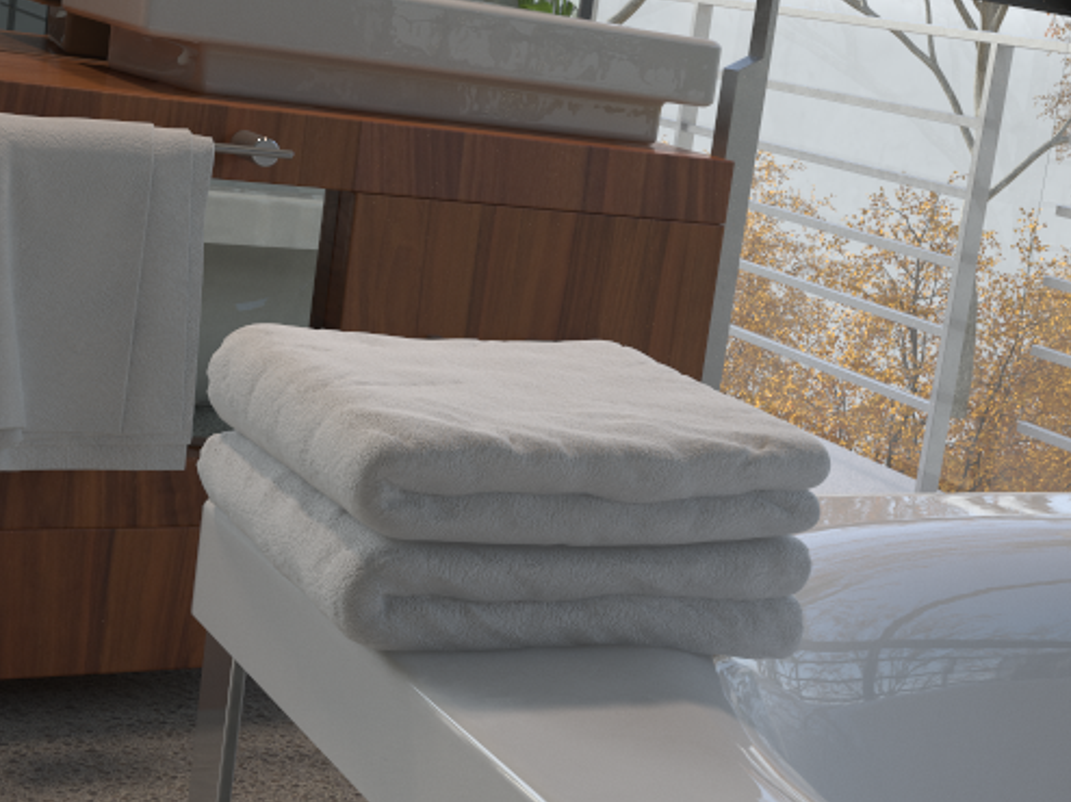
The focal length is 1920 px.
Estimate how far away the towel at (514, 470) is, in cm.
123.3
